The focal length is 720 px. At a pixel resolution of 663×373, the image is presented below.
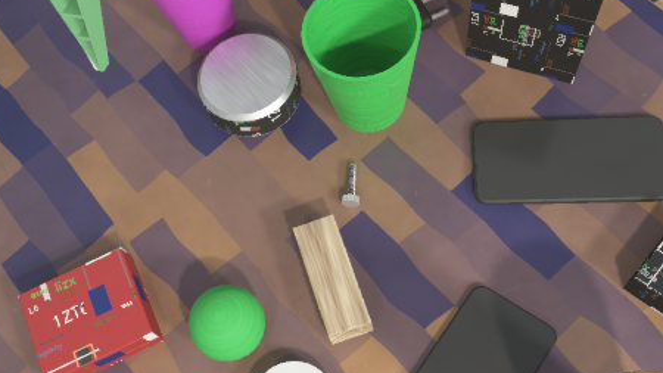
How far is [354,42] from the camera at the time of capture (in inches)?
23.68

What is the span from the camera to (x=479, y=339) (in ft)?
1.717

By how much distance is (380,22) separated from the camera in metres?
0.581

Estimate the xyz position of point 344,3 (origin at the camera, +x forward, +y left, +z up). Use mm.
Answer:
(565, -9, 138)

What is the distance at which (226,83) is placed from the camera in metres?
0.607

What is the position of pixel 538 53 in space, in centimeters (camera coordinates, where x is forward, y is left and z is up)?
(59.0, -16.4, 10.4)

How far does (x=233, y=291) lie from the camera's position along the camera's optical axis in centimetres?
51.9

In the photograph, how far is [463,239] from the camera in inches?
22.24

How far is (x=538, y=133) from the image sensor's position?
1.920 feet

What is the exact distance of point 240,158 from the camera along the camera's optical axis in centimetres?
61.6
